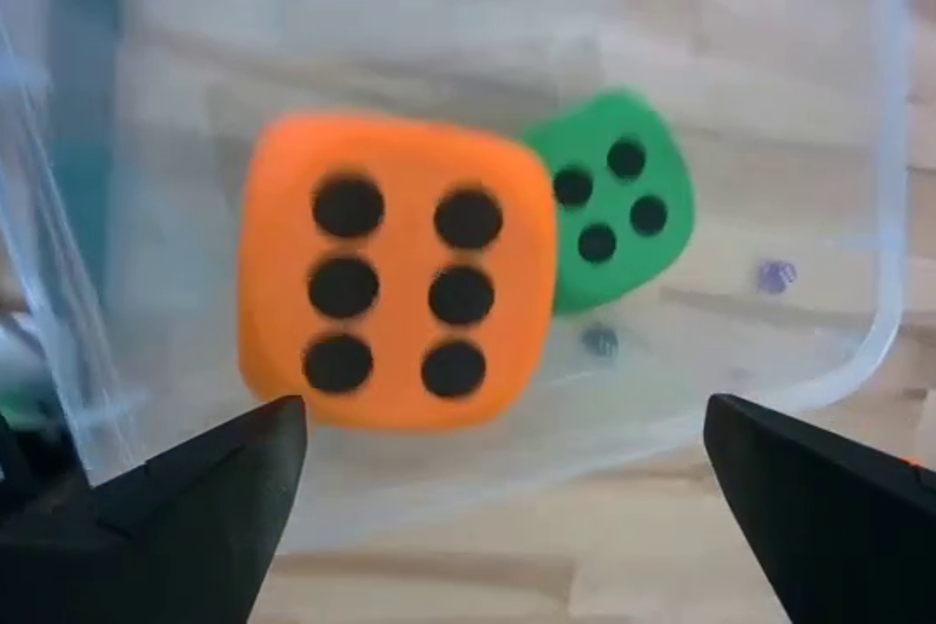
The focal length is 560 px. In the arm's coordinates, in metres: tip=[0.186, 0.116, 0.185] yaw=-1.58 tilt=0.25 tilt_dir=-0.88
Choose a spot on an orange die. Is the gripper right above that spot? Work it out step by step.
Orange die: pixel (394, 269)
Spot straight below the gripper: (471, 365)
Gap right in the picture ≈ -0.019 m
Gap up in the picture ≈ 0.025 m
Picture right, in the arm's axes = (cos(yaw), sin(yaw)) = (cos(-1.58), sin(-1.58)) = (-0.009, -1.000)
Picture up, in the arm's axes = (-sin(yaw), cos(yaw)) = (1.000, -0.009)
Move = gap right × picture right + gap up × picture up = -0.019 × (-0.009, -1.000) + 0.025 × (1.000, -0.009) = (0.025, 0.019) m
Target = tip + move = (0.186, 0.116) + (0.025, 0.019) = (0.211, 0.135) m
Distance to move = √(0.025² + 0.019²) = 0.031 m
Lined up (within 0.02 m)? 0.031 ≥ 0.02, so no
